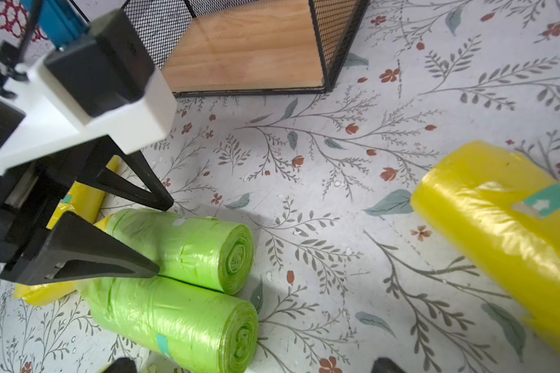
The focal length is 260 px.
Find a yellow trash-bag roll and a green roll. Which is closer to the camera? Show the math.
Yellow trash-bag roll: at (542, 239), depth ≈ 11.4 cm
Green roll: at (201, 251), depth ≈ 18.6 cm
Compare the depths: 11.4 < 18.6
Closer: yellow trash-bag roll
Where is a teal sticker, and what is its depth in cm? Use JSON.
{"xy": [555, 197], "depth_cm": 11.8}
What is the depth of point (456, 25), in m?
0.233
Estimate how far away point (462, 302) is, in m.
0.153
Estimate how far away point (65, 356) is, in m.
0.268
